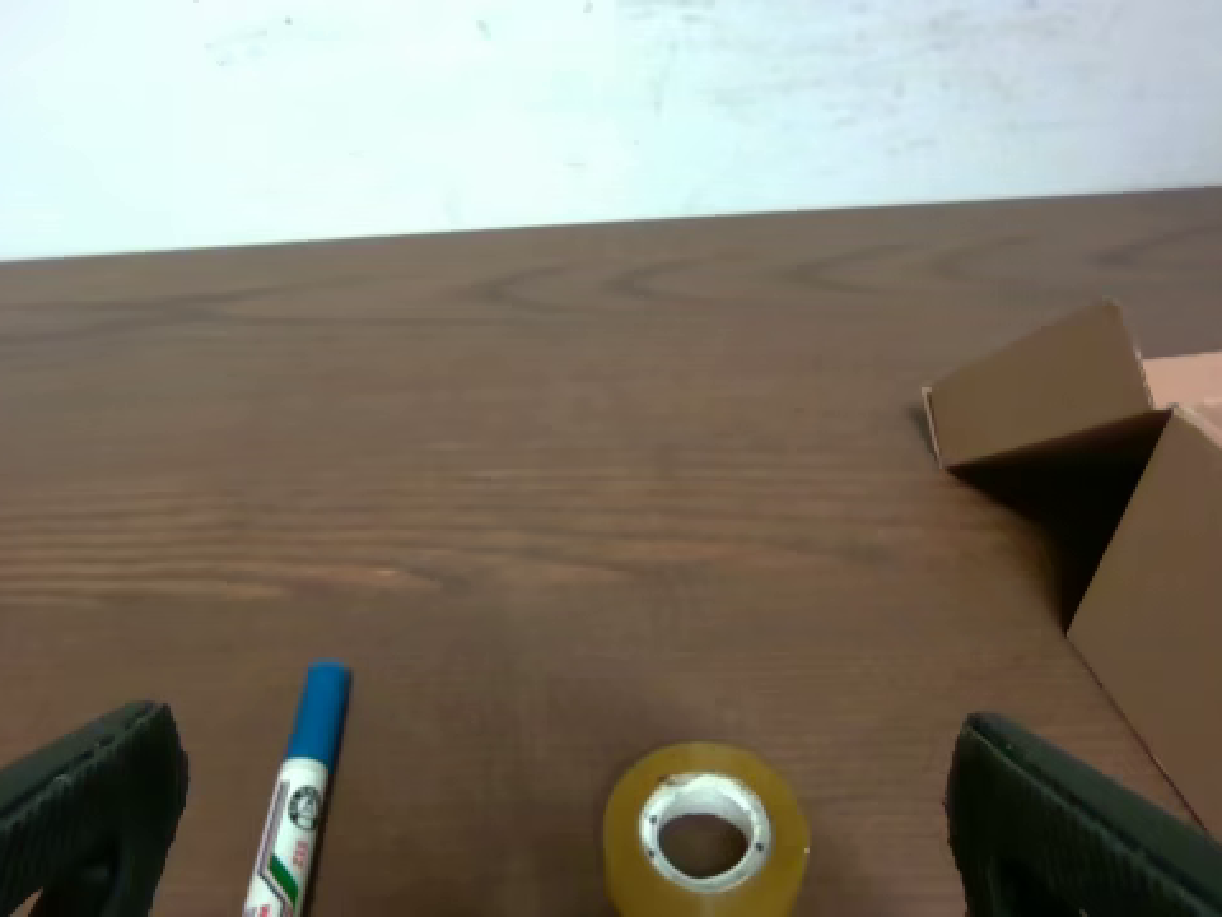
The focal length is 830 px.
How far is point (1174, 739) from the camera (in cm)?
24.2
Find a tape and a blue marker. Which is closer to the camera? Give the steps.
Tape: at (701, 778), depth ≈ 23.8 cm
Blue marker: at (316, 739), depth ≈ 26.2 cm
Comparison: 23.8 < 26.2
Answer: tape
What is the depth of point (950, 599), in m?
0.310
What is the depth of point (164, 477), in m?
0.398
